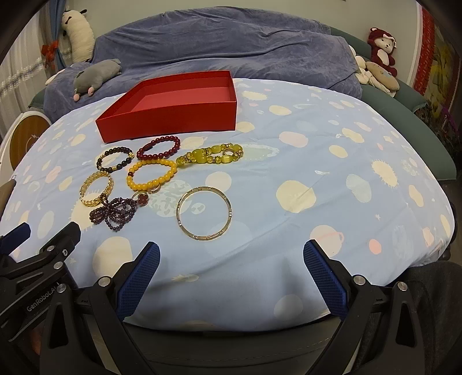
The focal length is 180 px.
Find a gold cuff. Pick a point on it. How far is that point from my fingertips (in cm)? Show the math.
Where the fingertips would meet: pixel (233, 243), depth ≈ 12.9 cm
Gold cuff: pixel (222, 231), depth ≈ 16.0 cm
Forward = object depth − fingertip depth = 16.0 − 12.9 = 3.1 cm
Right of the fingertips ≈ -1.0 cm
Down from the fingertips ≈ -0.3 cm
Straight-line distance = √(forward² + right² + down²) = √(3.1² + (-1.0)² + (-0.3)²) = 3.3 cm
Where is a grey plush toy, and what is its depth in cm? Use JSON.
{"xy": [109, 71], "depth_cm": 80.4}
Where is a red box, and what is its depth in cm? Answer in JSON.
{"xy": [150, 119], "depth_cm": 23.6}
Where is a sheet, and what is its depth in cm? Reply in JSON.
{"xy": [324, 171], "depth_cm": 21.4}
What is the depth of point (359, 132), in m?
0.30
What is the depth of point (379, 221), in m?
0.16
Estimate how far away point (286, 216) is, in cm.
17.0
